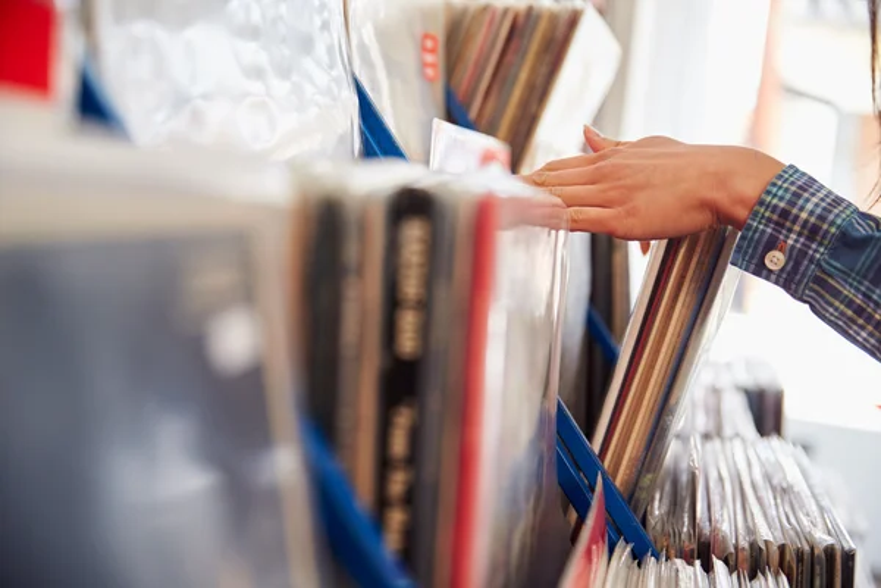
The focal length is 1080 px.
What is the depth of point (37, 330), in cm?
42.1
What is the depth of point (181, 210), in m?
0.434
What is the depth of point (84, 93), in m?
0.482
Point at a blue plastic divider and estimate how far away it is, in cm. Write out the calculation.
Pixel: (591, 477)
Opposite edges: (557, 402), (645, 554)
Span in pixels = sqrt((645 - 557)**2 + (554 - 402)**2) = 176 px
True span ~ 12.4 cm
Distance from the camera = focal length * true span / span in pixels = 1080 * 12.4 / 176 = 76.1 cm
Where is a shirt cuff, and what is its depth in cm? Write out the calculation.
Pixel: (790, 231)
Opposite edges: (761, 277), (821, 184)
Span in pixels = sqrt((821 - 761)**2 + (277 - 184)**2) = 111 px
True span ~ 8.5 cm
Distance from the camera = focal length * true span / span in pixels = 1080 * 8.5 / 111 = 82.7 cm
